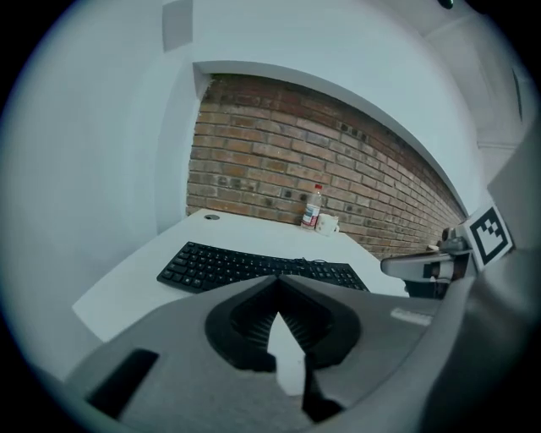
Q1. Guess how far the keyboard located at 253,265 is from the lens.
A1. 26.0 cm

Q2. Which is closer to the camera if you compare the spot at 348,207 and the spot at 294,238?
A2. the spot at 294,238

Q3. what is distance between the spot at 248,263 and the keyboard located at 253,265
A3. 1.0 cm

Q4. Camera-to-spot at 193,211 range?
A4. 59.2 cm

Q5. camera to the spot at 286,96 distance pls
A5. 47.7 cm

